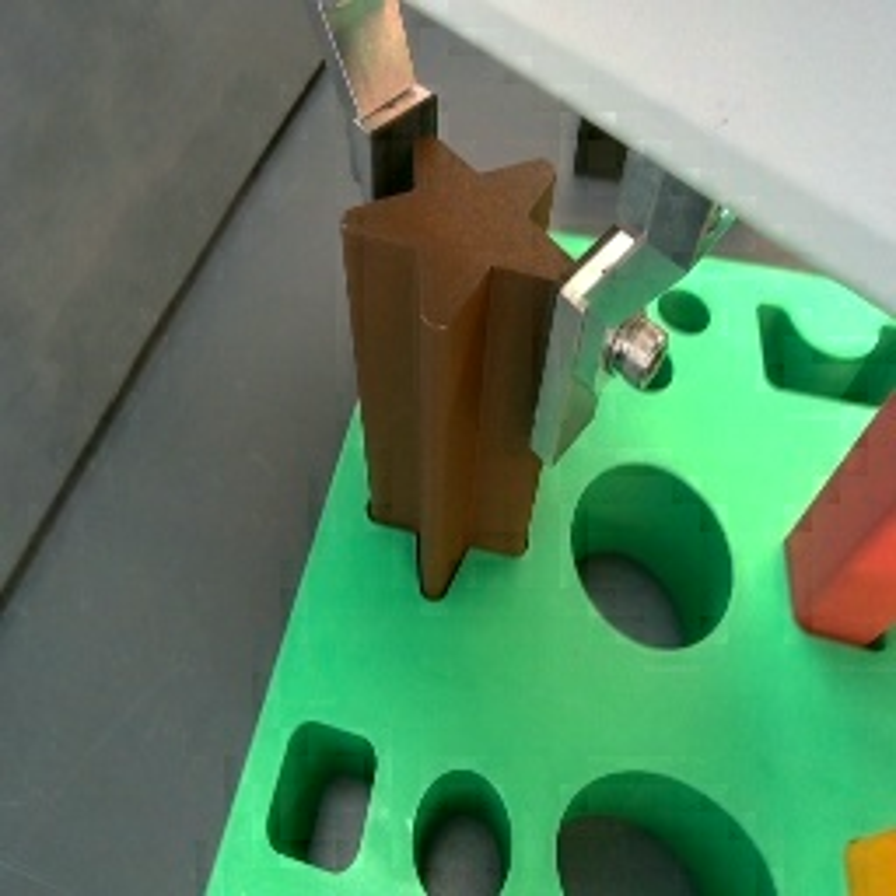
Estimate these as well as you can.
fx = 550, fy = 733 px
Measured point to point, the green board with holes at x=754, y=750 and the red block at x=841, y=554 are 48mm apart.
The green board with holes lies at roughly 154mm from the camera.
